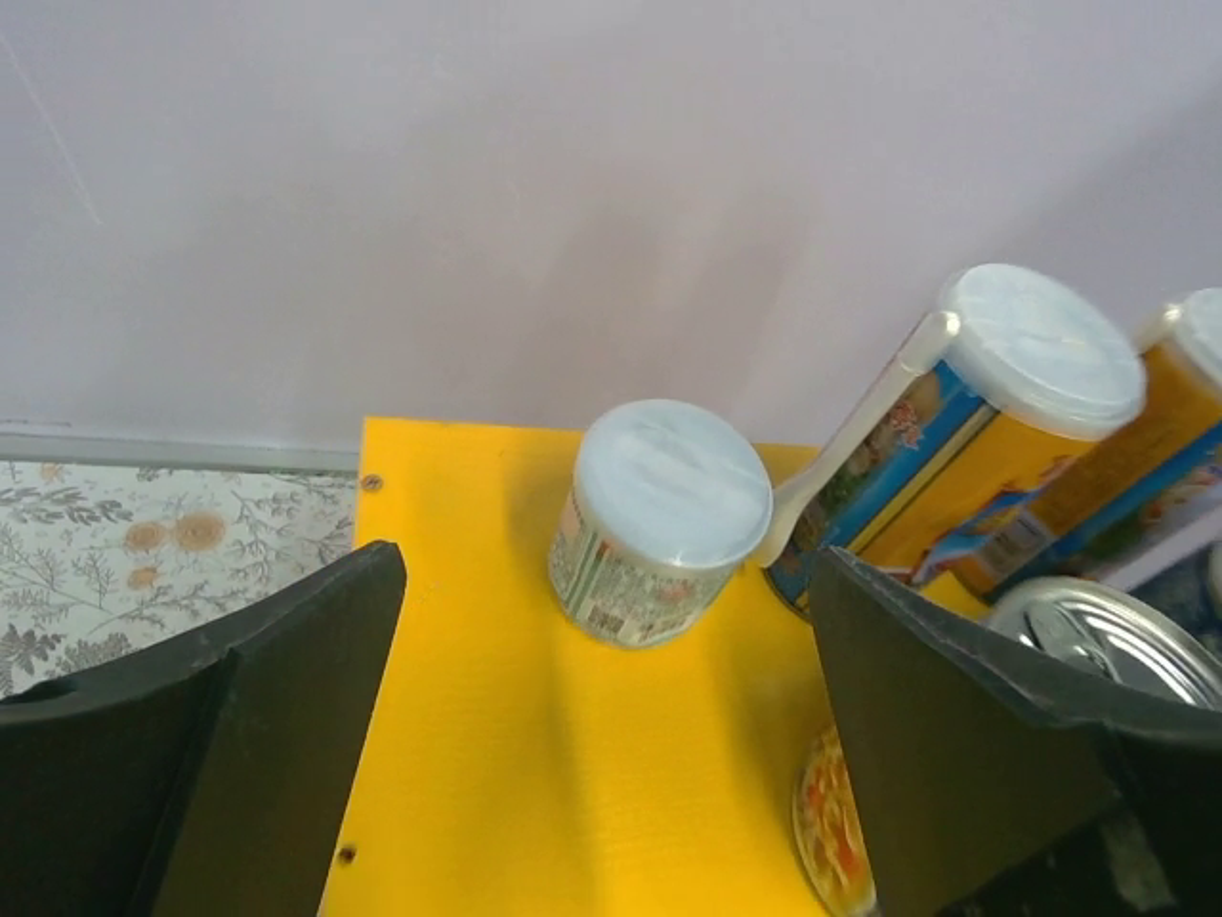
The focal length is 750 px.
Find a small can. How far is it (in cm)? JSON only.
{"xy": [659, 522], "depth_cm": 23.3}
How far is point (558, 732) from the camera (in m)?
0.256
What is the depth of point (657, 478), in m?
0.244
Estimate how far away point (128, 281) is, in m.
0.533
